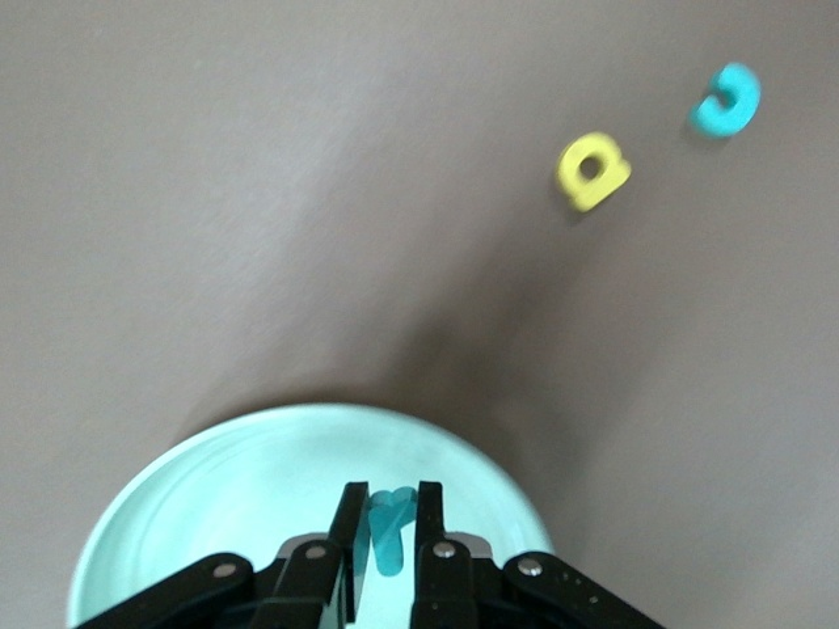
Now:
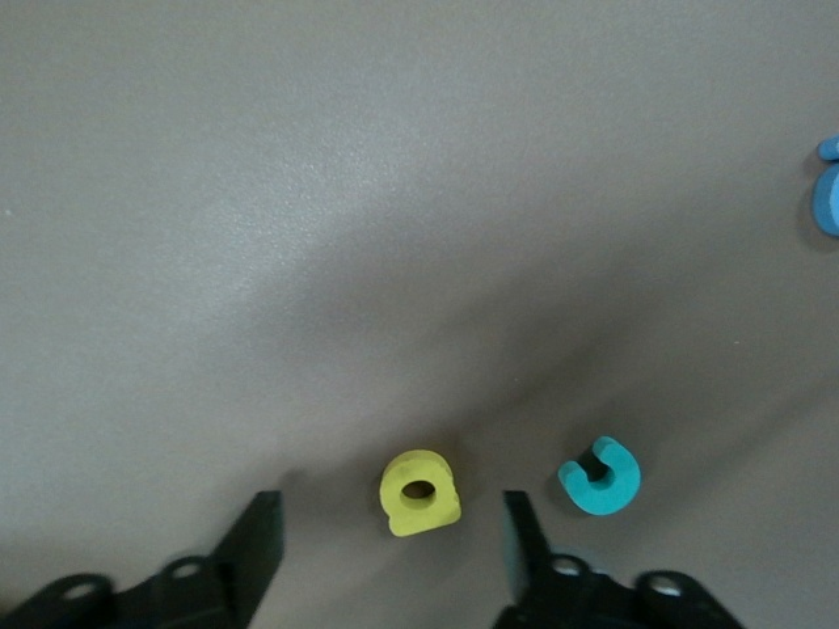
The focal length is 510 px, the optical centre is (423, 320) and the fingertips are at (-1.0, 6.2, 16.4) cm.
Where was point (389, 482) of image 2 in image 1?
[566, 165]
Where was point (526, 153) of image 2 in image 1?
out of view
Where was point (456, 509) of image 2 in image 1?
[627, 165]
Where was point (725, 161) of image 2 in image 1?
out of view
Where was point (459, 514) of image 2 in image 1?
[630, 169]
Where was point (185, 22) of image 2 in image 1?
out of view
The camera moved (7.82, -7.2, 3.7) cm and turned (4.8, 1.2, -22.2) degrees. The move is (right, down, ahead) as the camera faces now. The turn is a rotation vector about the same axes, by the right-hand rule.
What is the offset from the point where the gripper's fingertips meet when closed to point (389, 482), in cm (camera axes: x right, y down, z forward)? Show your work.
Match in image 1: (566, 165)
Lens distortion: small
With the camera's turn undone = (566, 165) rotated by (-4.8, -1.2, 22.2) degrees = (591, 272)
Disparity in y = 272 - 482 = -210 px
Pixels from centre = 272 - 320 = -48 px
Depth = (focal length · move down - pixels from centre · move ahead) / disparity = (510 · (-7.2) - (-48) · 3.7) / (-210) = (-3672 - (-177.6)) / (-210) = -3494.4 / (-210) = 16.6 cm
Right of the camera = (x - centre x) · depth / focal length = (389 - 423) · 16.6 / 510 = -1.1 cm
Down from the camera = (y - centre y) · depth / focal length = (482 - 320) · 16.6 / 510 = 5.3 cm
Offset = (right, down, depth) - fingertips = (-1.1, 5.3, 16.6) - (-1.0, 6.2, 16.4) = (-0.1, -0.9, 0.2) cm
Between the fingers? yes
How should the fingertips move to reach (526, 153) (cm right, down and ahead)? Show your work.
Match in image 1: out of view, so can't triangulate
Estimated depth ≈ 16.0 cm
Right of the camera = (x - centre x) · depth / focal length = (526 - 423) · 16.0 / 510 = 3.2 cm
Down from the camera = (y - centre y) · depth / focal length = (153 - 320) · 16.0 / 510 = -5.2 cm
Offset = (right, down, depth) - fingertips = (3.2, -5.2, 16.0) - (-1.0, 6.2, 16.4) = (4.2, -11.4, -0.4) cm
Between the fingers? no
